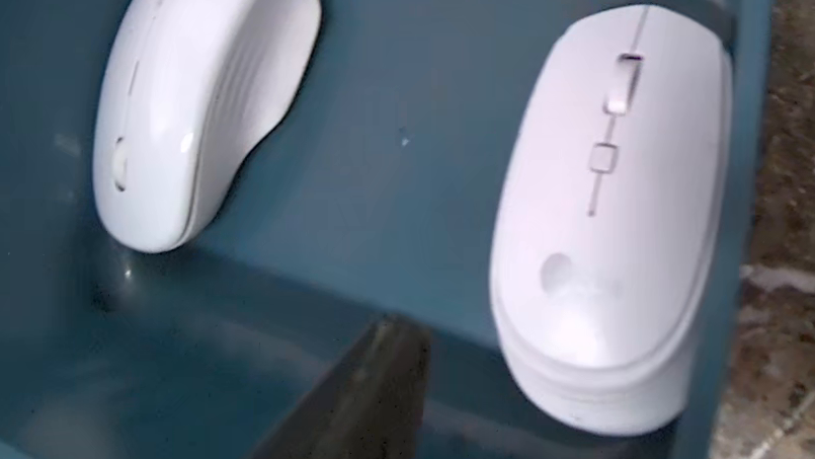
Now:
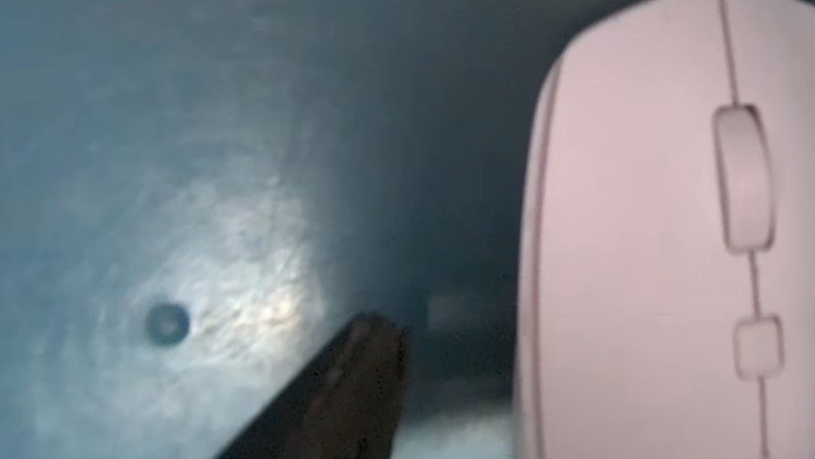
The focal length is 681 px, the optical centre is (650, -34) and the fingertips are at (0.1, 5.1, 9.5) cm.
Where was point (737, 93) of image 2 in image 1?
[634, 50]
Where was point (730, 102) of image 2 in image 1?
[628, 53]
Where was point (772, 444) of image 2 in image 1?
[598, 208]
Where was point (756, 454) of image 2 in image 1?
[587, 211]
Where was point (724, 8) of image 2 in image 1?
[644, 15]
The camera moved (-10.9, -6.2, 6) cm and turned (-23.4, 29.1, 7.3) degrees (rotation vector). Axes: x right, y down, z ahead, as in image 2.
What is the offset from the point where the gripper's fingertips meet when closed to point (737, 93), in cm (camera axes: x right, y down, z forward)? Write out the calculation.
Same point in image 1: (634, 50)
Lens distortion: small
With the camera's turn undone = (634, 50) rotated by (23.4, -29.1, -7.3) degrees = (231, -222)
Disparity in x = 231 - 737 = -506 px
Pixels from centre = 231 - 650 = -419 px
Depth = (focal length · move right - pixels from centre · move ahead) / disparity = (681 · (-10.9) - (-419) · 6) / (-506) = (-7422.9 - (-2514)) / (-506) = -4908.9 / (-506) = 9.7 cm
Right of the camera = (x - centre x) · depth / focal length = (737 - 650) · 9.7 / 681 = 1.2 cm
Down from the camera = (y - centre y) · depth / focal length = (93 - (-34)) · 9.7 / 681 = 1.8 cm
Offset = (right, down, depth) - fingertips = (1.2, 1.8, 9.7) - (0.1, 5.1, 9.5) = (1.1, -3.3, 0.2) cm
If I closed now, would that point be between the fingertips? no
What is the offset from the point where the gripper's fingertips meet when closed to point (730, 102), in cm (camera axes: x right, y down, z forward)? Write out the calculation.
Same point in image 1: (628, 53)
Lens distortion: small
With the camera's turn undone = (628, 53) rotated by (23.4, -29.1, -7.3) degrees = (223, -217)
Disparity in x = 223 - 730 = -507 px
Pixels from centre = 223 - 650 = -427 px
Depth = (focal length · move right - pixels from centre · move ahead) / disparity = (681 · (-10.9) - (-427) · 6) / (-507) = (-7422.9 - (-2562)) / (-507) = -4860.9 / (-507) = 9.6 cm
Right of the camera = (x - centre x) · depth / focal length = (730 - 650) · 9.6 / 681 = 1.1 cm
Down from the camera = (y - centre y) · depth / focal length = (102 - (-34)) · 9.6 / 681 = 1.9 cm
Offset = (right, down, depth) - fingertips = (1.1, 1.9, 9.6) - (0.1, 5.1, 9.5) = (1.0, -3.2, 0.1) cm
If I closed now, would that point be between the fingertips? no
